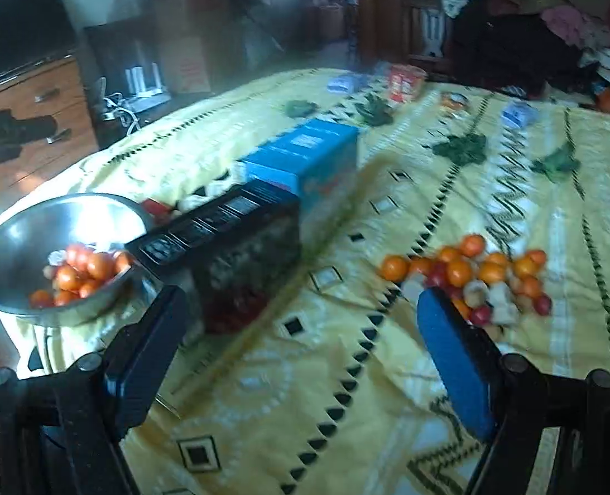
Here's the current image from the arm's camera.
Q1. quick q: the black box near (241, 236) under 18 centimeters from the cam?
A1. No

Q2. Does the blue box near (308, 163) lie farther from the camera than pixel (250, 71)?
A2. No

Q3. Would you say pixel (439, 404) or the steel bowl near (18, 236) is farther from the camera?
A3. steel bowl near (18, 236)

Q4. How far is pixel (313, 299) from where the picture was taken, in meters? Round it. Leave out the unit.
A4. 0.41

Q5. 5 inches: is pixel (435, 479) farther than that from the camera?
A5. Yes

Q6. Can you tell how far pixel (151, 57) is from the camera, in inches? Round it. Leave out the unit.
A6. 62

